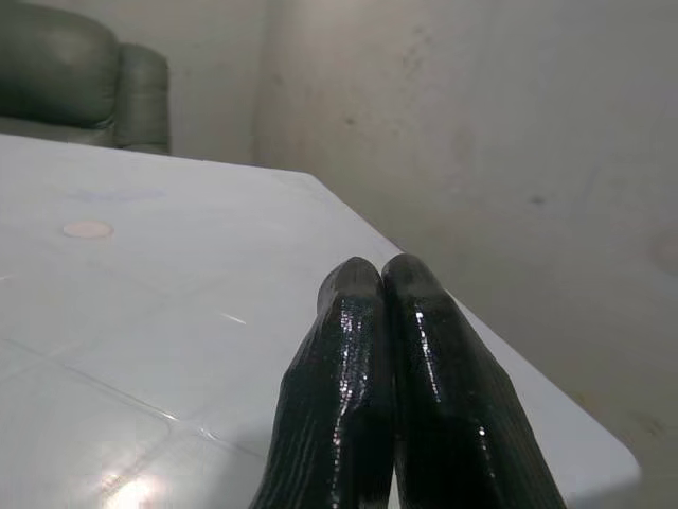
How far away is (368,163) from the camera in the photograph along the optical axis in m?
1.00

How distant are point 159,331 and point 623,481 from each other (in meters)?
0.33

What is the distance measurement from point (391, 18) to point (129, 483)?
38.65 inches

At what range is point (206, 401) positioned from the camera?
9.82 inches

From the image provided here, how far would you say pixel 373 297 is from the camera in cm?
7.6

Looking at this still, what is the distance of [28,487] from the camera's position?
0.19 metres

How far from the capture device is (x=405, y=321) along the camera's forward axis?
0.07m

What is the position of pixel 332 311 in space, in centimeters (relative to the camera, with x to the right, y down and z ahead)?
(-0.1, 1.0, 7.1)

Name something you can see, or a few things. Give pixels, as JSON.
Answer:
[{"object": "grey-green armchair", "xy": [74, 79]}]

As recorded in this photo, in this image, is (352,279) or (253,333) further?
(253,333)

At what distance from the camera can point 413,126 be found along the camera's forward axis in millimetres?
862

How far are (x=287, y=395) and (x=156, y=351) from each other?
248 millimetres

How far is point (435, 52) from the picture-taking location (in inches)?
32.58

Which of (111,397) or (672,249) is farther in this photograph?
(672,249)

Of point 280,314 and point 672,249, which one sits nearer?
point 280,314

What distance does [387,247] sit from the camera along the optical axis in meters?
0.58

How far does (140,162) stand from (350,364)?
89.8 centimetres

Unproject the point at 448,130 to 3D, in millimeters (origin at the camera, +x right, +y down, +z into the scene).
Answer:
(211, -222, 800)
